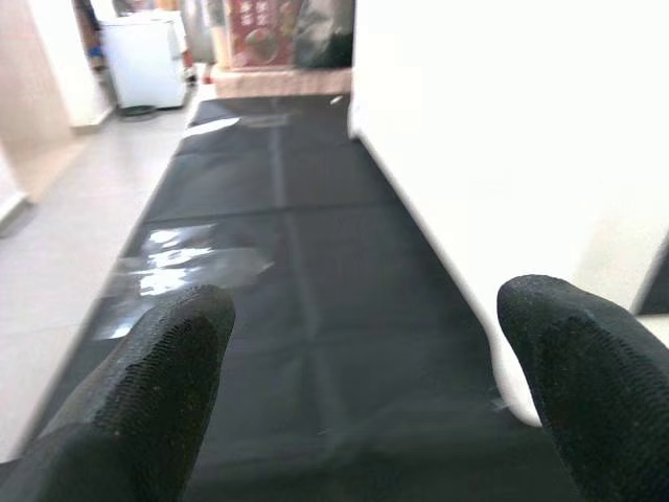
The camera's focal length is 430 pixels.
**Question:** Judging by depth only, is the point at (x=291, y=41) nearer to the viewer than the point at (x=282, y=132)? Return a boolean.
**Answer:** False

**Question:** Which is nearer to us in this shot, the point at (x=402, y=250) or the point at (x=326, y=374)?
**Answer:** The point at (x=326, y=374).

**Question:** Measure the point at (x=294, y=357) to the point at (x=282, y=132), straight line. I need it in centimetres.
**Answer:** 49.5 centimeters.

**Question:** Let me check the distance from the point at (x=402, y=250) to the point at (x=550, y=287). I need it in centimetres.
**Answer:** 27.9 centimeters.

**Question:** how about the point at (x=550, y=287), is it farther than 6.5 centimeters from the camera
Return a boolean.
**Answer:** True

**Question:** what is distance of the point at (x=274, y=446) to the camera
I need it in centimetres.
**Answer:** 21.8 centimeters.

